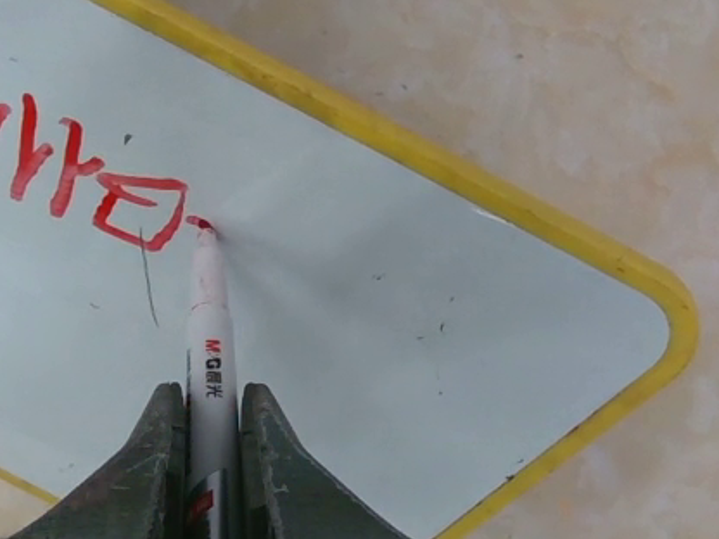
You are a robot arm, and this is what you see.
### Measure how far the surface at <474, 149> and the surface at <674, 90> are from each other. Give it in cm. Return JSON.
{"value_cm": 9.8}

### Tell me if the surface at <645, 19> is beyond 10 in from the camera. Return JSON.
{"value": true}

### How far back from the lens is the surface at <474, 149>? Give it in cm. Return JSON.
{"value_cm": 35.2}

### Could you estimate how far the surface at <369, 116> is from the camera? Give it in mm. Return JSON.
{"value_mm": 158}

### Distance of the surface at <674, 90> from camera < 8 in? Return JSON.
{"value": false}

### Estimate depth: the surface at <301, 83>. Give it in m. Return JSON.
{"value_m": 0.156}

